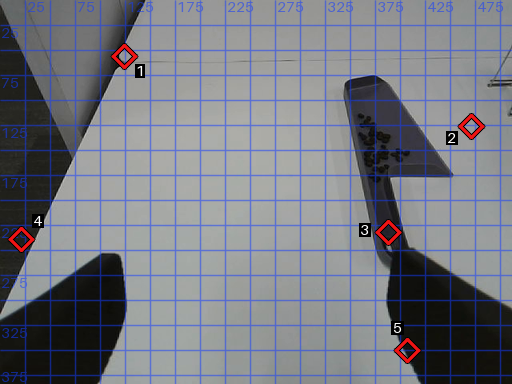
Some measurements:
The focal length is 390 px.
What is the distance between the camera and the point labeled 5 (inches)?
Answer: 4.3 inches
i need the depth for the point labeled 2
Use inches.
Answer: 23.0 inches
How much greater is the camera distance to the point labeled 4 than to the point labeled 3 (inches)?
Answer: 35.0 inches
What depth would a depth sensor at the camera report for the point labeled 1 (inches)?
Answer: 29.0 inches
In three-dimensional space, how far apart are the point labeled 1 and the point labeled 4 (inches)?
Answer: 35.9 inches
